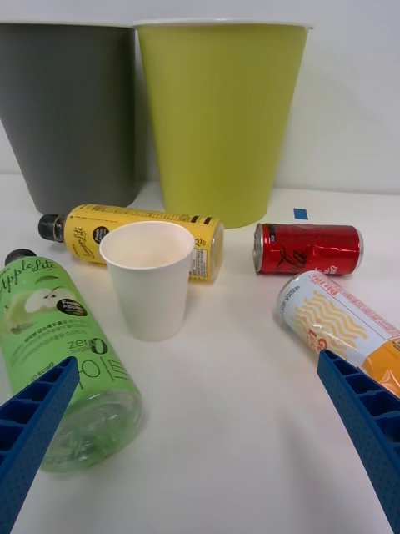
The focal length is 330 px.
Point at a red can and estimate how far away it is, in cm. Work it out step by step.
Position in the image: (328, 249)
Endpoints: (254, 248), (362, 250)
Apparent size = √((362 − 254)² + (250 − 248)²) = 108 px
Physical size ≈ 10.8 cm
Depth = focal length × physical size / apparent size = 330 × 10.8 / 108 = 33.0 cm
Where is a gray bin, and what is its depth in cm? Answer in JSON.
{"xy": [67, 112], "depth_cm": 38.1}
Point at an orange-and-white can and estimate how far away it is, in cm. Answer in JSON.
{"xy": [321, 312], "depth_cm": 24.1}
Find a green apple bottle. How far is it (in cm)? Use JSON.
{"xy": [41, 315], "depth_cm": 20.8}
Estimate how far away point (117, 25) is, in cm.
35.9
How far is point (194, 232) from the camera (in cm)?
31.2
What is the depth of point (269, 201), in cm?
52.7
